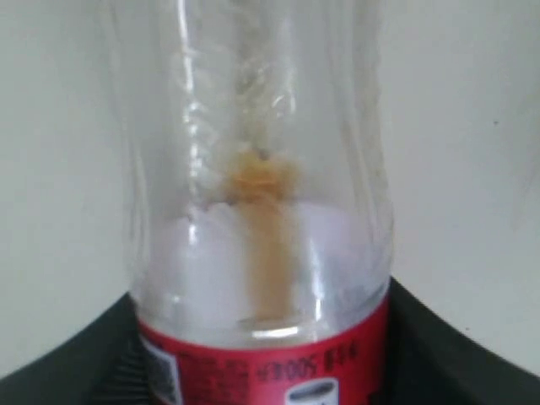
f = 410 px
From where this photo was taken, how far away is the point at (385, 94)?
Approximately 4.7 inches.
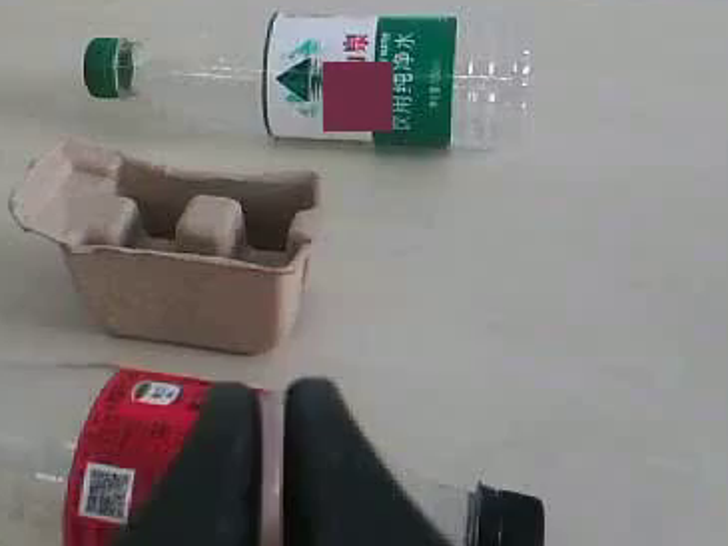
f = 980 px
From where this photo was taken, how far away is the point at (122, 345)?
Approximately 15.3 inches.
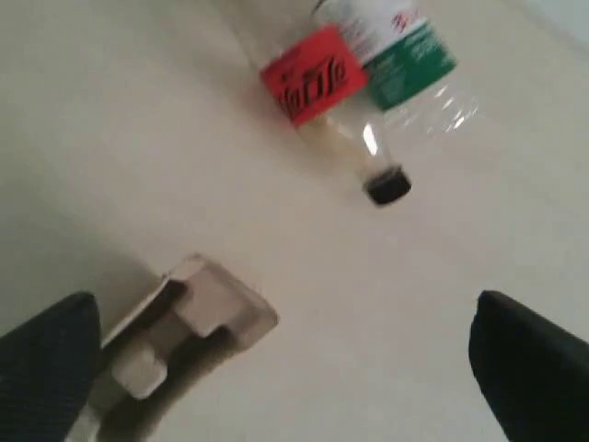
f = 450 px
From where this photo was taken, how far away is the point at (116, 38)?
Approximately 12.2 inches.
